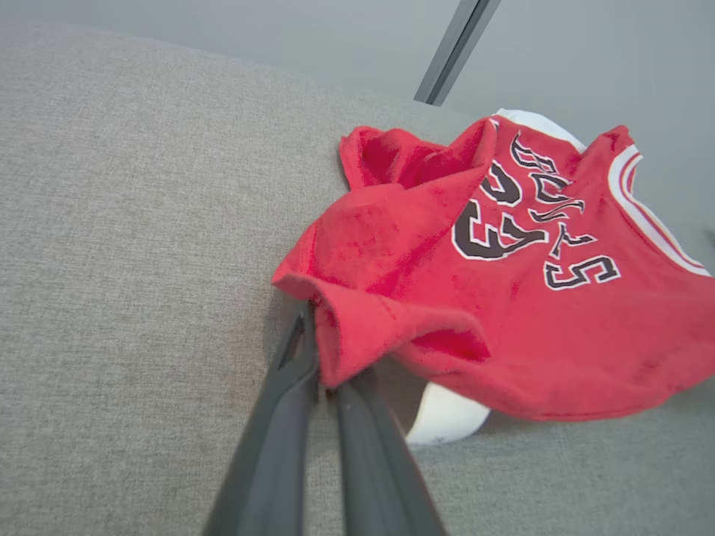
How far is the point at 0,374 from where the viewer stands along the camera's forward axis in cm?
12.6

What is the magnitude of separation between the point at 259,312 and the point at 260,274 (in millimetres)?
23

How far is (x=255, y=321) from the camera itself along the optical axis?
0.569 ft

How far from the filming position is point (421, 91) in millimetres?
697

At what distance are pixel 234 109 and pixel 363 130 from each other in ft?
0.333

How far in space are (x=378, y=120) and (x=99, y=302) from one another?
0.275 m

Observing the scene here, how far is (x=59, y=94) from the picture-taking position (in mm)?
231

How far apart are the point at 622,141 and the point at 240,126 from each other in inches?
14.28

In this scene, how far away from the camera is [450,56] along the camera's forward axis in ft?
2.179

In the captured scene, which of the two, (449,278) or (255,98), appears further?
(255,98)

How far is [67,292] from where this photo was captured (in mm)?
152

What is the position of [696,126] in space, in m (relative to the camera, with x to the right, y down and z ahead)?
(0.758, -0.317, 0.849)

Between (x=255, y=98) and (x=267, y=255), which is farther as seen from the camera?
(x=255, y=98)

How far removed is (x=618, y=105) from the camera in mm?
786

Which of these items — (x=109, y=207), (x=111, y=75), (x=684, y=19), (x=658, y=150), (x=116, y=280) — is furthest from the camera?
(x=658, y=150)

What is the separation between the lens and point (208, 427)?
141 mm

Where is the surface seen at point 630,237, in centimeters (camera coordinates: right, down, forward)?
(21.9, -2.4, 30.6)

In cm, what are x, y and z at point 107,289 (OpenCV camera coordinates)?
(-11.5, 1.0, 15.8)

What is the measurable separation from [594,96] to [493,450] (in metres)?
0.830

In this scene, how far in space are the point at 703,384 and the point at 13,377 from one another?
410 mm

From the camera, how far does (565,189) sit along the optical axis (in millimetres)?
313

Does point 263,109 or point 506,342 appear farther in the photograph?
point 263,109

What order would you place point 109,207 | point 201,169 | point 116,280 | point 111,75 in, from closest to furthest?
1. point 116,280
2. point 109,207
3. point 201,169
4. point 111,75
